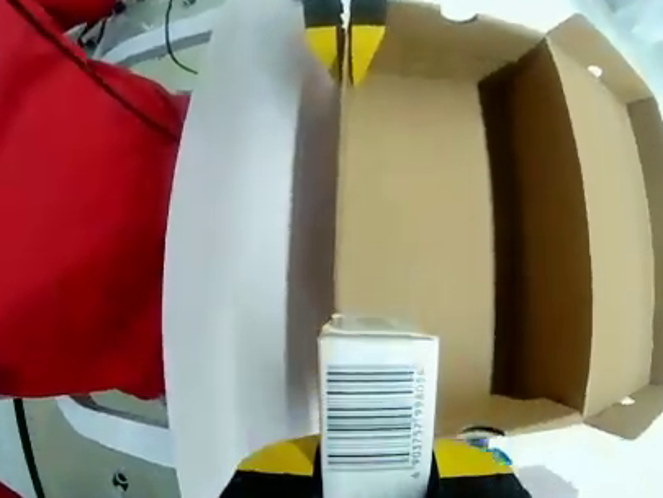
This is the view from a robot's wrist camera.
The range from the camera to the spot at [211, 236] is 263 millimetres.
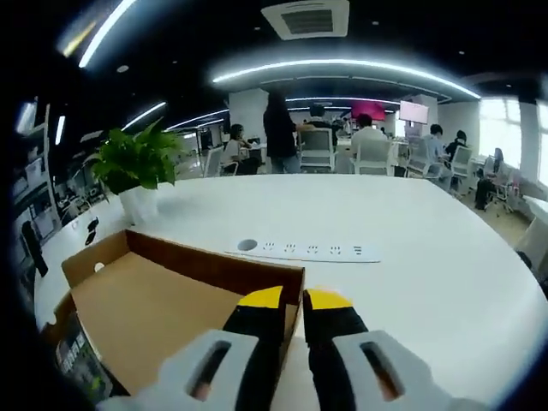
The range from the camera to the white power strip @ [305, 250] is 330 millimetres.
